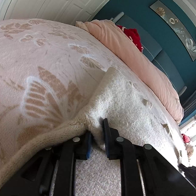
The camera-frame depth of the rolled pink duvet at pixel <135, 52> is 23.2 inches.
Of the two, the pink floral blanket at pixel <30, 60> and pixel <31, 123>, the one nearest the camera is pixel <31, 123>.
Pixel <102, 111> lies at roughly 5.0 inches from the camera.
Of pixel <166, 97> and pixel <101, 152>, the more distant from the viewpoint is pixel <166, 97>.
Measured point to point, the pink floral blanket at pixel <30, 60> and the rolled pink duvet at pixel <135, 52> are 26.7 inches apart.
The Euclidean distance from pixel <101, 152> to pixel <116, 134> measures 1.2 inches.
